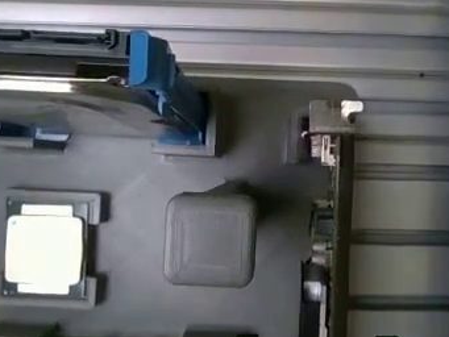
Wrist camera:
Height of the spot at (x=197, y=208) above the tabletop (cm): 14.7
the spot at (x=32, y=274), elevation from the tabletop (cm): 2.6
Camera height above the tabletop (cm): 31.3
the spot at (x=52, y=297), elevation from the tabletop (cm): 2.0
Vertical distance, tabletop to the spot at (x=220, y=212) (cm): 14.7
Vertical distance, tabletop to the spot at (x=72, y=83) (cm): 15.6
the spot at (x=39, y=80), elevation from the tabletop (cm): 15.7
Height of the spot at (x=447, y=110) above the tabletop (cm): 0.0
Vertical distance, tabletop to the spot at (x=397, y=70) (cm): 0.0
